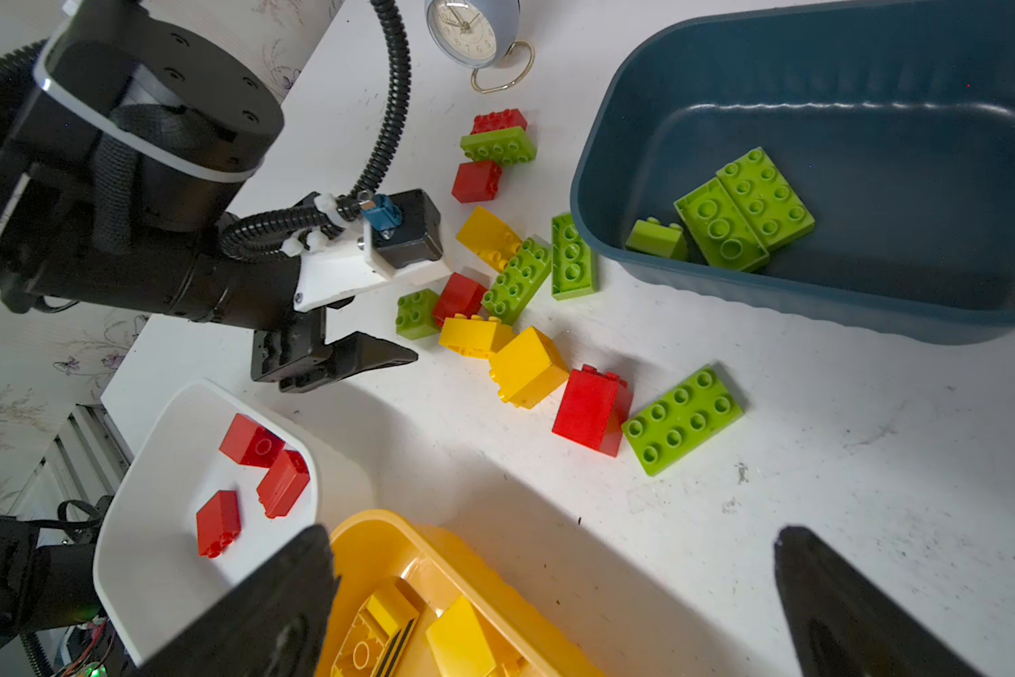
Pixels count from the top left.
[request] Imagine arms parked at each side of the frame. Which arm, left or right, would need to stretch less to reach the green brick at pixel <697, 409>?
A. left
B. right
[reply] B
[request] If the green brick at pixel <697, 409> were knocked straight sideways toward the closer of the photo's left and right edges, which edge would it head for, right or left?
A. right
B. left
[reply] A
